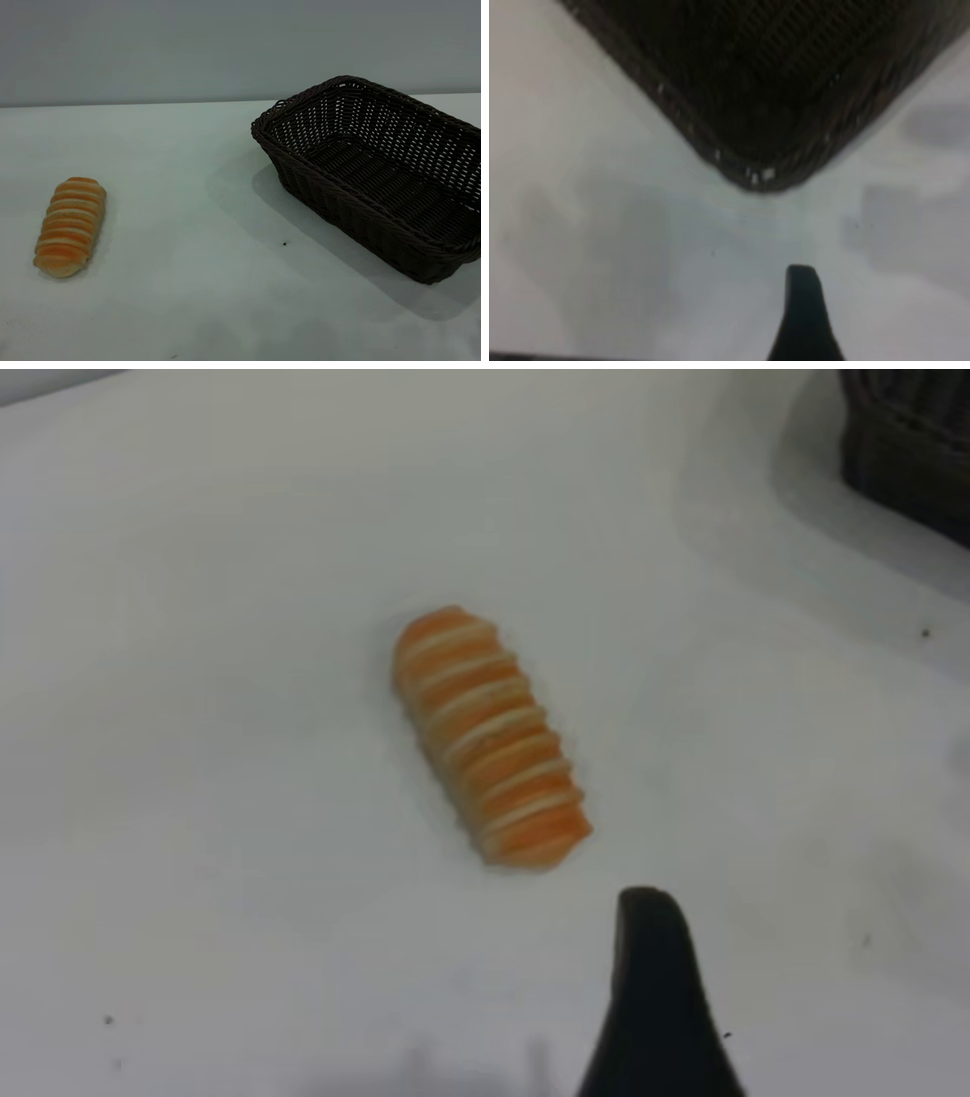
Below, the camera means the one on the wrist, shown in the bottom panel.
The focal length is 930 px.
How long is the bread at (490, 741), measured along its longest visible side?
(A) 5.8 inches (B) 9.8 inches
(A)
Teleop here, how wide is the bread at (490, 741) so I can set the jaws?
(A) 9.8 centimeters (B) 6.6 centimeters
(B)
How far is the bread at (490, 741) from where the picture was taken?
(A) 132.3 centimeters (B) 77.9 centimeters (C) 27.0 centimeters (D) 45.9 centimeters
(D)
